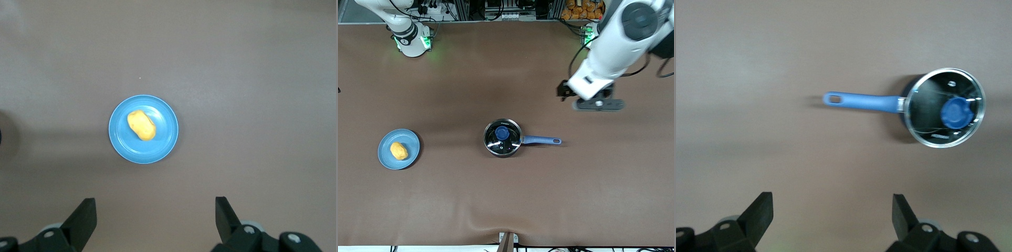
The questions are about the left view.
To center on the potato seen at (141, 126), the arm must translate left.
The potato seen at (141, 126) has a depth from the camera of 0.543 metres.
In the wrist camera frame, the gripper points at the potato seen at (141, 126) by going up.
